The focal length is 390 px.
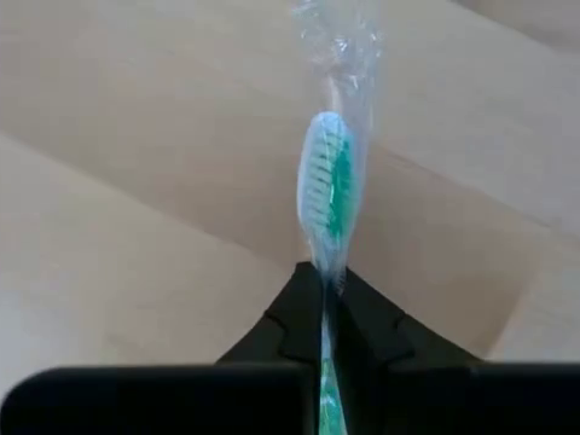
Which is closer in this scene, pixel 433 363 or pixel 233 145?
pixel 433 363

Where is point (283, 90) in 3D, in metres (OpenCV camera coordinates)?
(-0.002, -0.038, 0.117)

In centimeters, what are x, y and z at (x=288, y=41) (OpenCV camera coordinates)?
(-0.1, -5.2, 11.5)

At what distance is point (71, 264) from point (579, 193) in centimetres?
15.8

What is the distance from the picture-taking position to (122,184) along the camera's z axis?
0.408 feet

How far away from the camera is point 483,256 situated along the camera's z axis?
117 millimetres

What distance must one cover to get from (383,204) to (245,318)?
0.06m

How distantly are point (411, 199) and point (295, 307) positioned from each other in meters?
0.06

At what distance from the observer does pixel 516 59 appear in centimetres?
11.0

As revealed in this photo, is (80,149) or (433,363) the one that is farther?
(80,149)

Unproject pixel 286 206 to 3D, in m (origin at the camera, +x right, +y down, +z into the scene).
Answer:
(-0.001, -0.004, 0.120)

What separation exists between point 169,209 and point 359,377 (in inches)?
3.09

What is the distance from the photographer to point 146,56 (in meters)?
0.12

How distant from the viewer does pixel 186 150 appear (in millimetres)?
121

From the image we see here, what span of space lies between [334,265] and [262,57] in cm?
6.5

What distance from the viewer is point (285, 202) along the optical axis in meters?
0.12

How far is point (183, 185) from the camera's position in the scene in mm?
123

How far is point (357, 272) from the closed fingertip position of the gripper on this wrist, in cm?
1.5

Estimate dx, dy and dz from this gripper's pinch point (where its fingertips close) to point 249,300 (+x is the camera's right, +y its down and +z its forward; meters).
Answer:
(-0.023, 0.009, 0.015)

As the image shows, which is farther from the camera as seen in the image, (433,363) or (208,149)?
(208,149)

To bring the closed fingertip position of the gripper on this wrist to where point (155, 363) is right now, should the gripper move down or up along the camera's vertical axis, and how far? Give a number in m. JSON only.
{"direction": "down", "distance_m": 0.031}

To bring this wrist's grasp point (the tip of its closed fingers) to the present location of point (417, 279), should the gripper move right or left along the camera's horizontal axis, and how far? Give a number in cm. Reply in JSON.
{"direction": "right", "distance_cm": 2.8}

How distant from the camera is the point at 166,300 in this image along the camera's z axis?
127 millimetres

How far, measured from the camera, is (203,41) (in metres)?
0.12

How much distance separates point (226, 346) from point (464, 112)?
102mm
